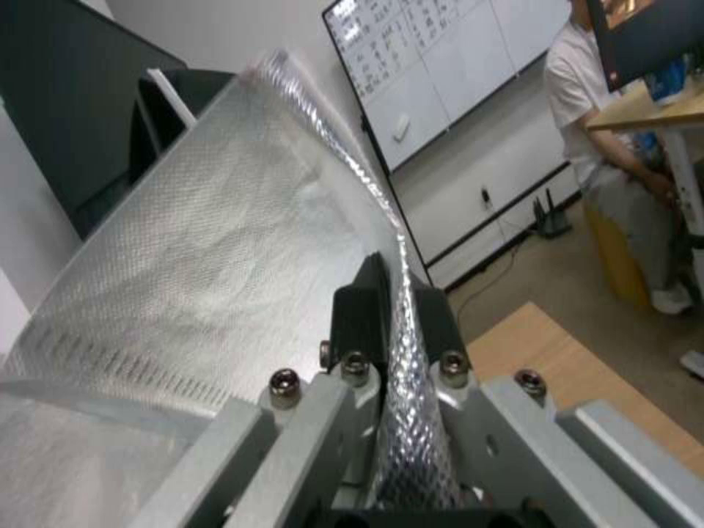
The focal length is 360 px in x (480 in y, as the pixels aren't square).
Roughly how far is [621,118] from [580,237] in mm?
1470

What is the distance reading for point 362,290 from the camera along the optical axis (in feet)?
0.399

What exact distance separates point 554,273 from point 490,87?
97.1cm

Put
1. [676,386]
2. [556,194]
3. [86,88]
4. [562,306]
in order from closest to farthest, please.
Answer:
[86,88] → [676,386] → [562,306] → [556,194]

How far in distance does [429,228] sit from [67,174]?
236.1cm

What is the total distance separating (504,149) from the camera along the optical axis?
267.1 cm

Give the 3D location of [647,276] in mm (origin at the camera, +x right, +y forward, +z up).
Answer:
(1239, 1482, -33)

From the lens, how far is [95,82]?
2.969 ft

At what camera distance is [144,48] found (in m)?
1.179

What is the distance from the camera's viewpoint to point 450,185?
2.714 metres

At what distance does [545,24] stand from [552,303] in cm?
132.9

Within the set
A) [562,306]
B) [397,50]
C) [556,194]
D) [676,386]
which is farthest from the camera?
[556,194]

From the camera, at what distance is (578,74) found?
1.455 meters

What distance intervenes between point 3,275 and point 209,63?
2.035 meters

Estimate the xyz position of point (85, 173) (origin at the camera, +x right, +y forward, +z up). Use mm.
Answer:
(-591, 775, 154)

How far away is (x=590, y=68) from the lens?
145.5 cm

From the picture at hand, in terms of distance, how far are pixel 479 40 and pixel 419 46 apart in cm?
38.1

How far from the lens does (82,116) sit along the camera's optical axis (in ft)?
2.708

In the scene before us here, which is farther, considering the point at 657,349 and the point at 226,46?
the point at 226,46

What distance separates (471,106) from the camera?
7.524ft

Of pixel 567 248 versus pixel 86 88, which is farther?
pixel 567 248

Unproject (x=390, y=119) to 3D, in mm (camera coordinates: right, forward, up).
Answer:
(240, 2306, 711)

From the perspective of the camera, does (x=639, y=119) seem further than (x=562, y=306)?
No
